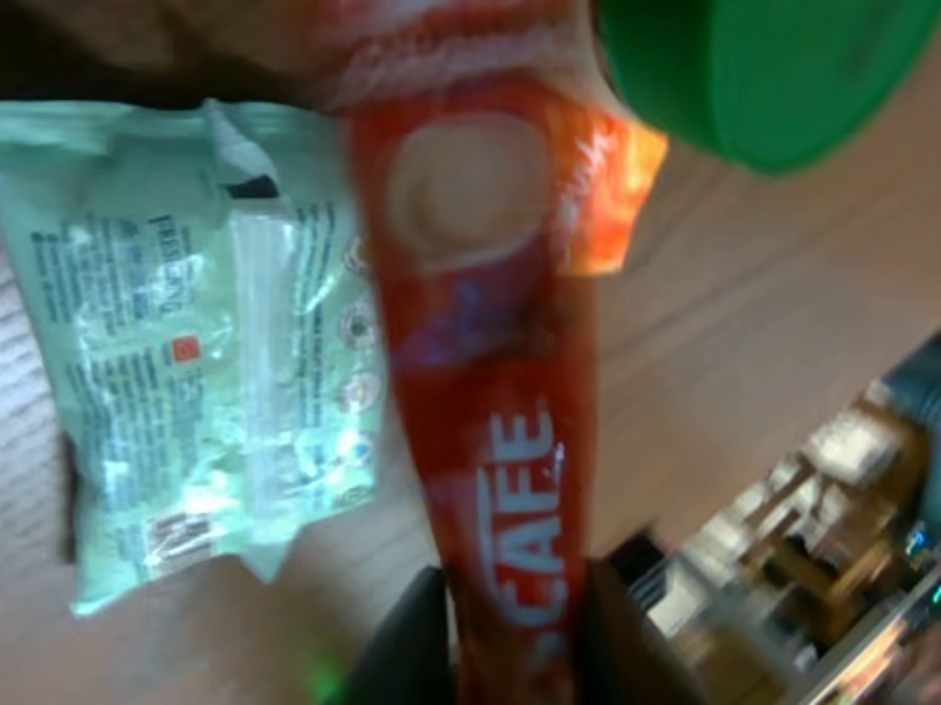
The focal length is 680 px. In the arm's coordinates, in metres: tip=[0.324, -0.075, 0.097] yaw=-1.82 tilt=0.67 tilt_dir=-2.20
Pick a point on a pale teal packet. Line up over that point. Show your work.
Pale teal packet: pixel (176, 211)
Going straight down, the gripper lands at: (274, 338)
Error right in the picture ≈ -0.011 m
Error up in the picture ≈ 0.032 m
Picture right, in the arm's axes = (cos(yaw), sin(yaw)) = (cos(-1.82), sin(-1.82)) = (-0.247, -0.969)
Picture up, in the arm's axes = (-sin(yaw), cos(yaw)) = (0.969, -0.247)
Move = error right × picture right + error up × picture up = -0.011 × (-0.247, -0.969) + 0.032 × (0.969, -0.247) = (0.034, 0.003) m
Goal = tip + move = (0.324, -0.075) + (0.034, 0.003) = (0.358, -0.072) m
Length of the move = √(0.034² + 0.003²) = 0.034 m
Lined up before moving (within 0.02 m)? 0.034 ≥ 0.02, so no
